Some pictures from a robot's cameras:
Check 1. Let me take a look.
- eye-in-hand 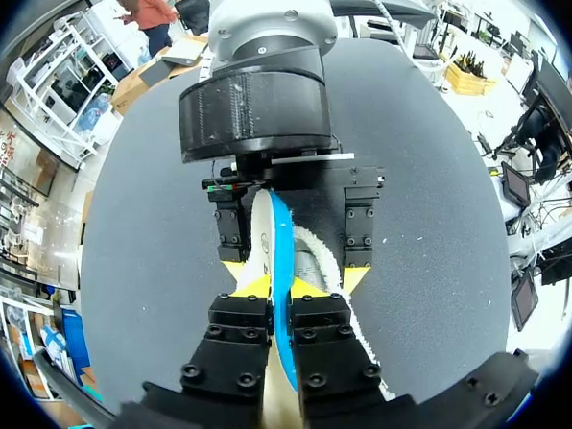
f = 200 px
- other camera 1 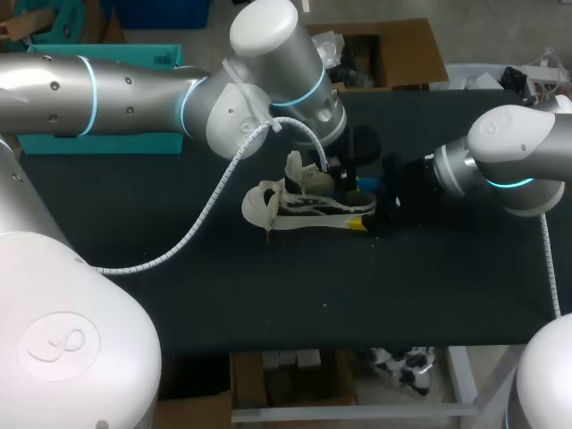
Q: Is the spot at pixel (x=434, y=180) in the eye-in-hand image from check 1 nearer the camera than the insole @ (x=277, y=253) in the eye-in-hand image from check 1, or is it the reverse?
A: insole @ (x=277, y=253) in the eye-in-hand image from check 1
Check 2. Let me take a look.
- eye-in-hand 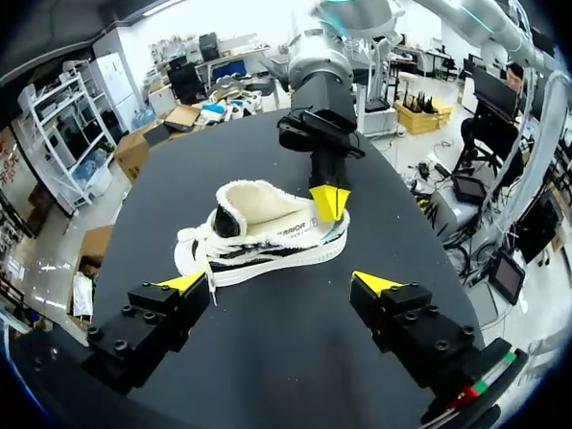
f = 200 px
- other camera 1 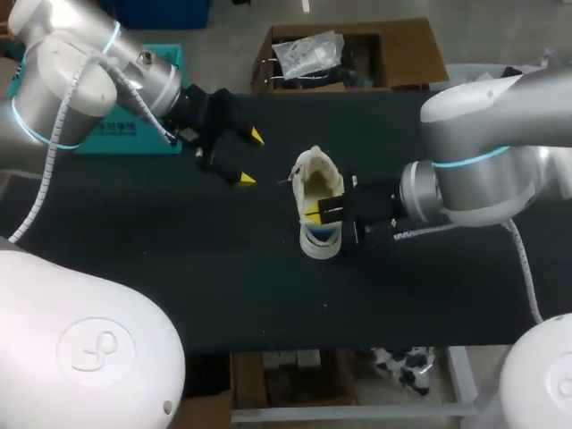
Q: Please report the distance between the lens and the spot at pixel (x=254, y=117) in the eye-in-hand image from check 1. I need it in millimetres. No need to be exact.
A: 54
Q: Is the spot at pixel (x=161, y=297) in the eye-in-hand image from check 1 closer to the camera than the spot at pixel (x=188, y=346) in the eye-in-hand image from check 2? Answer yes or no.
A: Yes
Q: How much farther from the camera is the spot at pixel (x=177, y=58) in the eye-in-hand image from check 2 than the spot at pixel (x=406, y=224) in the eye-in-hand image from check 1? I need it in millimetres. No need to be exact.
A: 1938
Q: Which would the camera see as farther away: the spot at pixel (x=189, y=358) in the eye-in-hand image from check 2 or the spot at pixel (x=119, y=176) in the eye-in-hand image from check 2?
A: spot at pixel (x=119, y=176) in the eye-in-hand image from check 2
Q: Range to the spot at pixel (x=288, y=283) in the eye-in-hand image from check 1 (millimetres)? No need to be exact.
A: 99
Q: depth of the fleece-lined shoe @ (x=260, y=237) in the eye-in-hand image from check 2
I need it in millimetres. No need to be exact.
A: 209
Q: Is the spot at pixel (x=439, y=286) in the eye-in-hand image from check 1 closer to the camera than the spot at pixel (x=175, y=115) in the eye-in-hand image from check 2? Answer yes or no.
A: Yes
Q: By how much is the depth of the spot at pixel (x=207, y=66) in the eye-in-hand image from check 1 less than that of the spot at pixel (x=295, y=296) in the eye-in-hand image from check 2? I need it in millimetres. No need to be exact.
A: 131
